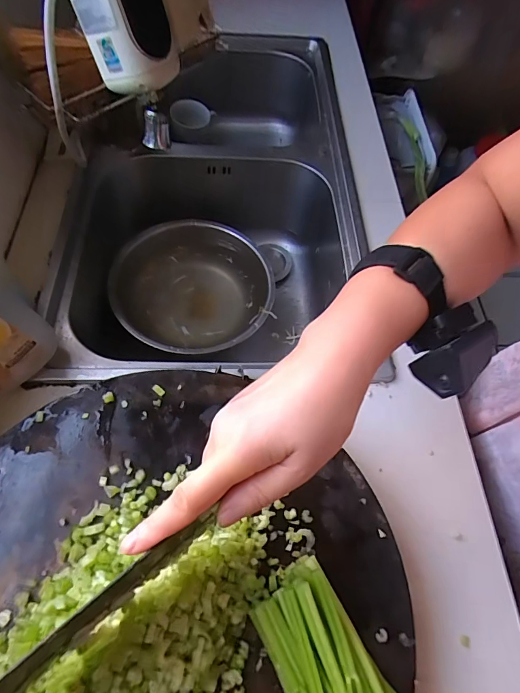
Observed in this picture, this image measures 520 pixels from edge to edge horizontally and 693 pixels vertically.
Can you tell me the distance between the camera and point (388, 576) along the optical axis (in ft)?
1.07

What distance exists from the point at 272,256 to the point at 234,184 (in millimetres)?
149

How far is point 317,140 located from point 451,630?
700 mm

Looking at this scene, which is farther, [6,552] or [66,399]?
[66,399]

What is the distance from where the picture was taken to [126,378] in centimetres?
39.5

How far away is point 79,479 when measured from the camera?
0.35m

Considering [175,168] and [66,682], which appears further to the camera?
[175,168]

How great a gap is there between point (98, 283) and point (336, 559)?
18.47 inches

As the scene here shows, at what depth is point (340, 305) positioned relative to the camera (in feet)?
0.86

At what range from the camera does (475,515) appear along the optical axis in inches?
15.47

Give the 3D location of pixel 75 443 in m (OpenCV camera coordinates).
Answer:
(-0.166, 0.087, 0.359)

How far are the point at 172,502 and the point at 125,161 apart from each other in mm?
586

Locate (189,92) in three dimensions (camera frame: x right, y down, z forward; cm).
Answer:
(-14.2, -51.2, 80.6)

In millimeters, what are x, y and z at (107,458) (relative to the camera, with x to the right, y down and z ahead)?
(-137, 100, 356)

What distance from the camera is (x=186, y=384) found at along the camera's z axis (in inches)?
15.45

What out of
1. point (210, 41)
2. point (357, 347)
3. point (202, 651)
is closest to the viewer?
point (357, 347)

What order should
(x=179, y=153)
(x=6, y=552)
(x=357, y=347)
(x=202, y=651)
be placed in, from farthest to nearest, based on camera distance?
1. (x=179, y=153)
2. (x=6, y=552)
3. (x=202, y=651)
4. (x=357, y=347)

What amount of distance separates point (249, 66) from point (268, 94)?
0.210ft

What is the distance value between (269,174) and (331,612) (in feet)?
2.04

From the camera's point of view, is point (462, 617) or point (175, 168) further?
point (175, 168)

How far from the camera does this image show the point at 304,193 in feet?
2.31

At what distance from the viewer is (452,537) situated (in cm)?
38.8

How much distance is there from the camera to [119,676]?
0.827 ft
